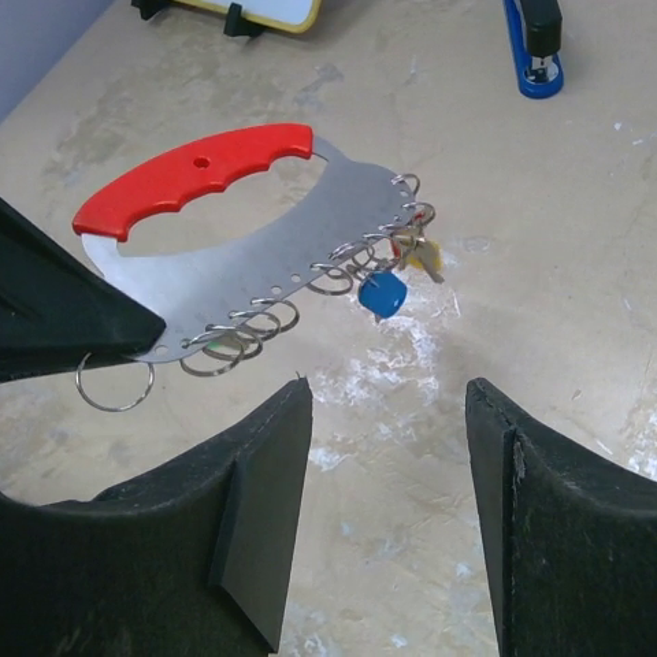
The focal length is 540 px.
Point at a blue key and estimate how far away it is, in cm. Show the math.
Location: (382, 293)
Endpoints: (364, 279), (400, 307)
Size in pixels = √((400 - 364)² + (307 - 279)²) = 46 px
True size ≈ 2.1 cm
Depth = focal length · true size / size in pixels = 540 · 2.1 / 46 = 24.7 cm
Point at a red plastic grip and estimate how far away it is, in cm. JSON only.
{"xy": [200, 167], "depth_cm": 23.2}
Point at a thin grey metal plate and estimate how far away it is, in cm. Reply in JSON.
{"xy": [193, 288], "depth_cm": 19.8}
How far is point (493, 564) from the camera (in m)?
0.110
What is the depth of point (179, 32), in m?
0.600
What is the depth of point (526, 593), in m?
0.084
